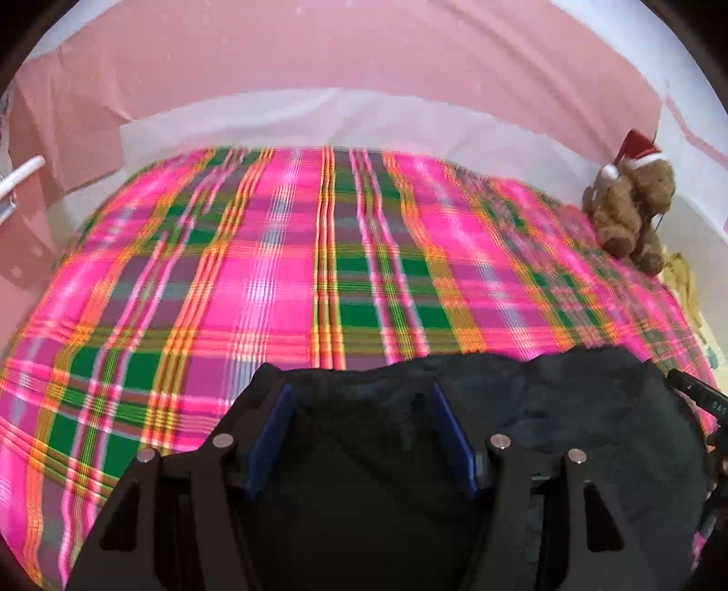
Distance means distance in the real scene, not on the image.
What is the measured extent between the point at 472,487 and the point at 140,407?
8.83 inches

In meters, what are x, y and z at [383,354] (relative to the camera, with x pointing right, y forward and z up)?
(0.021, 0.236, -0.035)

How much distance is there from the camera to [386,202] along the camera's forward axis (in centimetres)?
42.5

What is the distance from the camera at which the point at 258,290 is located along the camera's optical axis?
26.5 cm

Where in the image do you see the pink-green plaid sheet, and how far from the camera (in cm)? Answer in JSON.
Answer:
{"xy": [281, 282], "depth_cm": 27.8}

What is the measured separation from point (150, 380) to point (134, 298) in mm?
111

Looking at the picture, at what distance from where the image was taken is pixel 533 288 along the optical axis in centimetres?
34.0

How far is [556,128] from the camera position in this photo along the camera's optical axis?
505 mm

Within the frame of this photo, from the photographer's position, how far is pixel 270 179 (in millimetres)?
419

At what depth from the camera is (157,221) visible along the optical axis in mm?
318

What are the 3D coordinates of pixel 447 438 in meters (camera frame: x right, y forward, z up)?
(0.031, 0.090, -0.045)

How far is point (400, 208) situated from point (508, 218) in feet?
0.795

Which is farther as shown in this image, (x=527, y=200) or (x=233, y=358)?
(x=527, y=200)

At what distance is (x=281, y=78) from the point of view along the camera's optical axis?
0.441 m

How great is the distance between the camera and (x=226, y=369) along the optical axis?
20.0cm

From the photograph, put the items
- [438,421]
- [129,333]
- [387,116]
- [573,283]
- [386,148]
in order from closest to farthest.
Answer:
[438,421] < [129,333] < [573,283] < [387,116] < [386,148]

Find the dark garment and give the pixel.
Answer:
(568, 408)

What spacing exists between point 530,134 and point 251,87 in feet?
2.332

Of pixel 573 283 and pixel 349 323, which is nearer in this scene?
pixel 349 323
